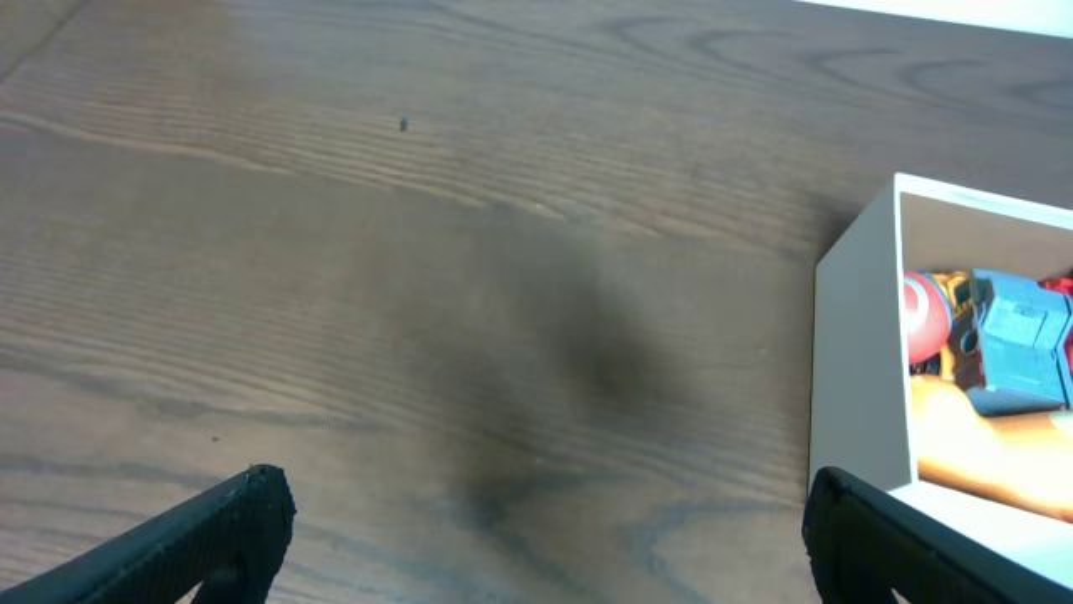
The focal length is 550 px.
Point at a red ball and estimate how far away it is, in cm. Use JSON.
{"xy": [929, 316], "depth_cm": 31.3}
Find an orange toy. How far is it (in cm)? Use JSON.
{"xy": [1000, 458], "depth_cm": 27.7}
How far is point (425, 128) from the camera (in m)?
0.459
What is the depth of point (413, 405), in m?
0.342
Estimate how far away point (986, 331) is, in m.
0.304
